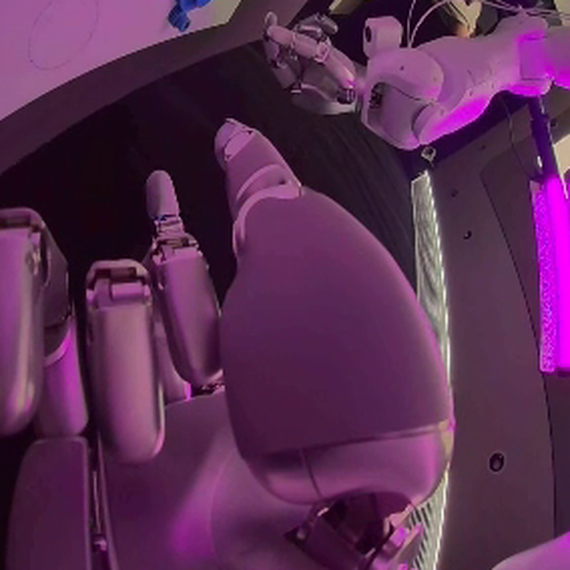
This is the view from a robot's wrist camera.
In camera coordinates, pixel (462, 277) has a depth of 63.1 inches.
From the viewpoint of this photo, pixel (57, 3) is 3.6 inches away.
Straight-line distance, pixel (466, 141) to pixel (57, 3): 121.9 inches.
The z-distance from the camera to pixel (137, 47) is 8.4 inches.
The z-distance from the camera to pixel (466, 141) is 88.9 inches.
The distance between the lens and pixel (161, 65) is 11.9 inches.
